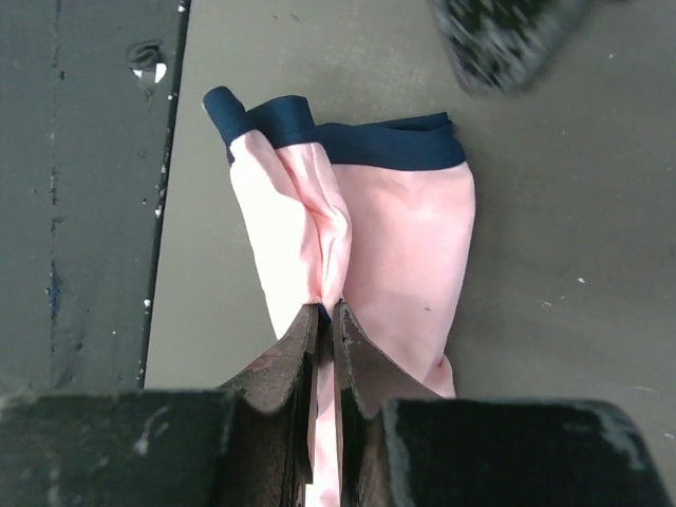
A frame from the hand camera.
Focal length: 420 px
**Need depth of the underwear at (412, 254) from the camera.**
Around 15.8 cm.

**In this picture, how far from the camera is the spot at pixel (596, 356)?**
Around 17.2 cm.

**how far away is the spot at pixel (81, 273) from the camera in this shot**
Around 23.1 cm.

**Verify: the spot at pixel (512, 86) has smaller depth from the camera than the spot at pixel (77, 163).**
Yes.

**What is the distance between the spot at pixel (77, 163) and the underwear at (412, 254), measured point to point?**
Around 17.6 cm.

**Camera distance of the spot at pixel (554, 20)?**
Around 14.4 cm.

**distance the spot at pixel (554, 20) and the spot at pixel (512, 86)**
Around 2.4 cm.

